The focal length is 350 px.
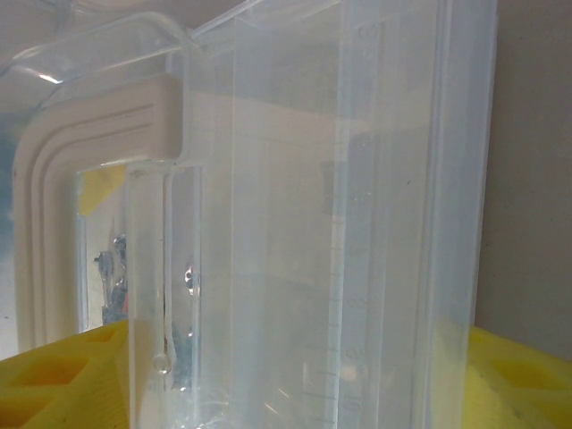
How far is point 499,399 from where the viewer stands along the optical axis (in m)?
0.058

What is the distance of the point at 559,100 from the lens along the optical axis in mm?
149

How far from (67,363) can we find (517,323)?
0.586 ft

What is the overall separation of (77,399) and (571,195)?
0.185 metres

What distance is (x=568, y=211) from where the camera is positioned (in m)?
0.148

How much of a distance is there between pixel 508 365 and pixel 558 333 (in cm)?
11.3

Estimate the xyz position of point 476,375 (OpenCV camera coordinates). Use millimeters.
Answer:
(37, 31, 68)

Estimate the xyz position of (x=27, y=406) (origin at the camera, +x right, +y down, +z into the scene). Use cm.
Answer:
(-4.4, 3.3, 5.9)

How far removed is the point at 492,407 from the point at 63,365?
0.265ft

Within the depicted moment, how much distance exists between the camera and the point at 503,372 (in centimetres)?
6.9

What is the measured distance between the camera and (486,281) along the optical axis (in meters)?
0.171

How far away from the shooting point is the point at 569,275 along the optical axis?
0.149m

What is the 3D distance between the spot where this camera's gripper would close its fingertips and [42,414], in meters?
0.055

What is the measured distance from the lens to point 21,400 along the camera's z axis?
0.193 feet

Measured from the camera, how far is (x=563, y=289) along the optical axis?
15.0 cm

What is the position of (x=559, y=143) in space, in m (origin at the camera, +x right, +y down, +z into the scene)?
(0.119, -0.031, 0.150)

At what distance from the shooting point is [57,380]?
0.070 metres
